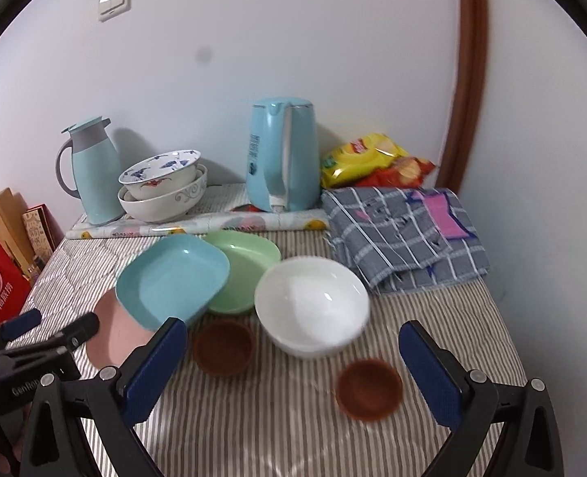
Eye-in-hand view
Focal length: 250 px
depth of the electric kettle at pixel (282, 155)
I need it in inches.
13.7in.
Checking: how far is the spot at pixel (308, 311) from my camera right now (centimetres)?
29.6cm.
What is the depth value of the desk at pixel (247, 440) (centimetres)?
18.7cm.
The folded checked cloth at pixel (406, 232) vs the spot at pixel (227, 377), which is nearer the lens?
The spot at pixel (227, 377).
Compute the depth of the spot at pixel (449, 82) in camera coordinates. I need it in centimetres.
43.2cm.
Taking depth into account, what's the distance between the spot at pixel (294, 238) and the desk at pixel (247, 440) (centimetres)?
31.4cm.
